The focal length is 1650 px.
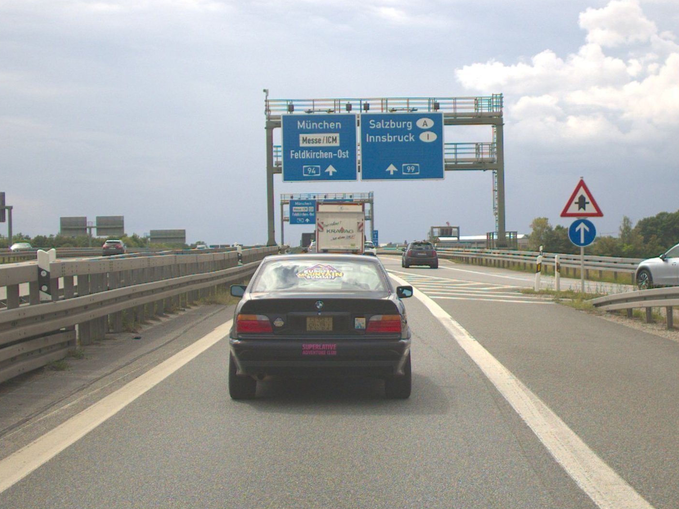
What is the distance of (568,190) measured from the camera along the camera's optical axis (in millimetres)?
43456

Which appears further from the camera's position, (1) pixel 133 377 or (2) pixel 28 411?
(1) pixel 133 377

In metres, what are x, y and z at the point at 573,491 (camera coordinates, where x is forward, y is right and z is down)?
(9.75, 1.38, 1.40)

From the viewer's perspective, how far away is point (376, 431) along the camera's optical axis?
12.8m

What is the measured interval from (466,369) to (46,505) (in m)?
9.75

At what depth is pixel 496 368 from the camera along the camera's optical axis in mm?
18845

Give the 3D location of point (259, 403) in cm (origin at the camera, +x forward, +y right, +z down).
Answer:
(1408, -68, 126)

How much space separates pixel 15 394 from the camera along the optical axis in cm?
1578

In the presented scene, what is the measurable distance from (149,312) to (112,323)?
117 inches

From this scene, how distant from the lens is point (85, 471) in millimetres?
10660

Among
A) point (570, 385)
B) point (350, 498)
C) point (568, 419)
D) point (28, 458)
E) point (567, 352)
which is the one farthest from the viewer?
point (567, 352)

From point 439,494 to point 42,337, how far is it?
25.8ft

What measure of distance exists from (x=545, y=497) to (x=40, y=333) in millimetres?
8155

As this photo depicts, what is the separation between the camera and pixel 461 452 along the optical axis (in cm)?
1159

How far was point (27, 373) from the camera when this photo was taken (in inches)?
625

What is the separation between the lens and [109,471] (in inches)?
420

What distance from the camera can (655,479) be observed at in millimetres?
10241

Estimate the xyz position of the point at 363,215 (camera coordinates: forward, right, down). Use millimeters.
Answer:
(73741, 1053, -1712)

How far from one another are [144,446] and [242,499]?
2606 mm

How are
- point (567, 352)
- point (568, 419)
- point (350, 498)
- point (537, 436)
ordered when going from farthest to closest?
point (567, 352), point (568, 419), point (537, 436), point (350, 498)

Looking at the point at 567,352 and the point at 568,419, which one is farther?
the point at 567,352

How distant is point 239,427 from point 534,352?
887cm
